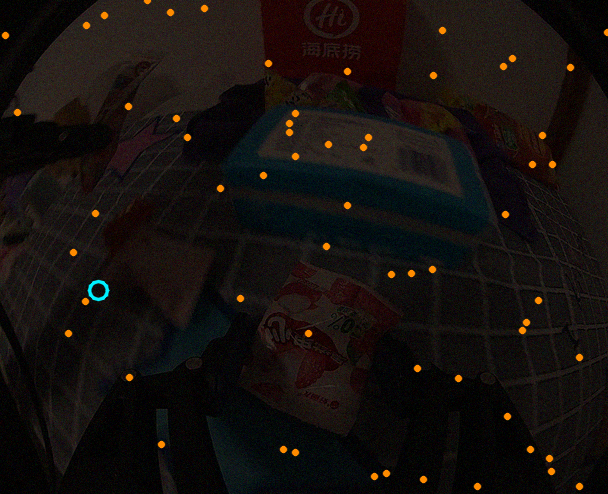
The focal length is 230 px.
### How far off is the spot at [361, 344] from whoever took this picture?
0.090 metres

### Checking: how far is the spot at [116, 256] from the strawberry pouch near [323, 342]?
0.145 metres

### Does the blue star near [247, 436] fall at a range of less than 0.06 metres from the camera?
no

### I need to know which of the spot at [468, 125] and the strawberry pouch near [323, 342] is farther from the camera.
the spot at [468, 125]

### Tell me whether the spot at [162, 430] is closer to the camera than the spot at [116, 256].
yes

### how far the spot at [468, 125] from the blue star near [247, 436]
0.403 metres

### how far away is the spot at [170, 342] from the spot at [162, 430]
0.052 metres

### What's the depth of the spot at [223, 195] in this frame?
0.178 metres

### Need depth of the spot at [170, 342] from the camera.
0.109 metres

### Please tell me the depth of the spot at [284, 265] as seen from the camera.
0.141 metres

